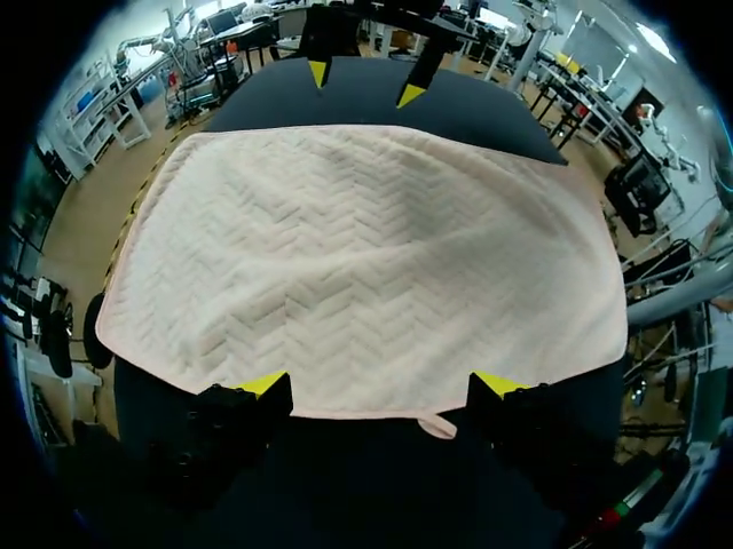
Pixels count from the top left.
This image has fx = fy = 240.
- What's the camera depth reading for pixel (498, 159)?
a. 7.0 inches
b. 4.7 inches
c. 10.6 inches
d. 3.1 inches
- c.
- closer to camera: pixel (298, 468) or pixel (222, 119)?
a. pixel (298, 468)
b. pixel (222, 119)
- a.
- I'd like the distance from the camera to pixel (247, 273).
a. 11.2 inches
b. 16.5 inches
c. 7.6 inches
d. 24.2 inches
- c.
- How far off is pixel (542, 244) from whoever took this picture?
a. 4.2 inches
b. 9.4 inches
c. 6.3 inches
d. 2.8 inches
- b.
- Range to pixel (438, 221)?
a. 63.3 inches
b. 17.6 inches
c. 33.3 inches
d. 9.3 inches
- d.
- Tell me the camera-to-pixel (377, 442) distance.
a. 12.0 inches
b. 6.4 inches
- b.
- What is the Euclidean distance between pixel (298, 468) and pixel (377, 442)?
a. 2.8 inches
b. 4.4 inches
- a.
